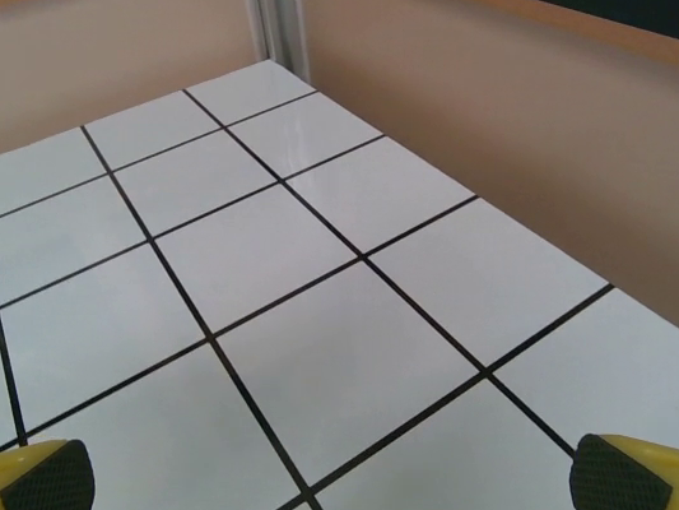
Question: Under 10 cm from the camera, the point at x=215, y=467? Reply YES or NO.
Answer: NO

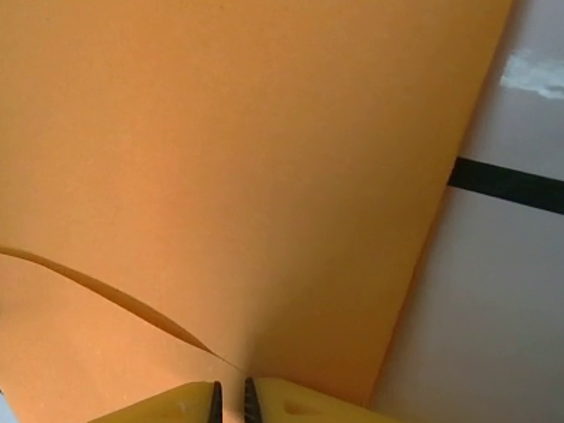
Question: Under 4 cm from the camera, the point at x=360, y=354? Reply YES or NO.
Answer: NO

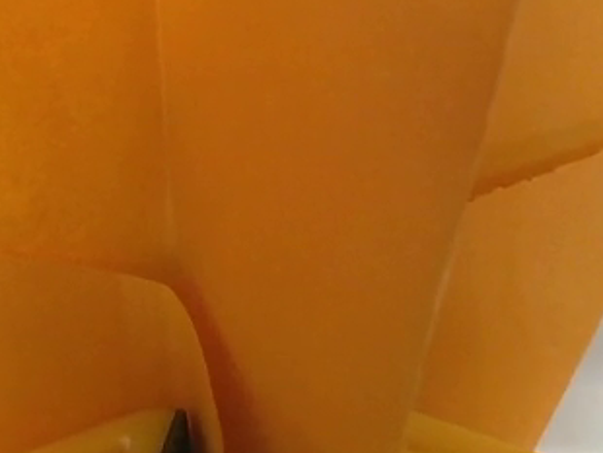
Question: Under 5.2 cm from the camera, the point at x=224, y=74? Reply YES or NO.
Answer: NO

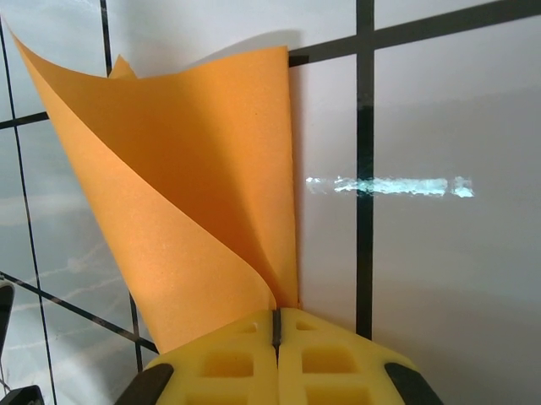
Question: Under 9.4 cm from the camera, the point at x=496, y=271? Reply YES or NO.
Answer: YES

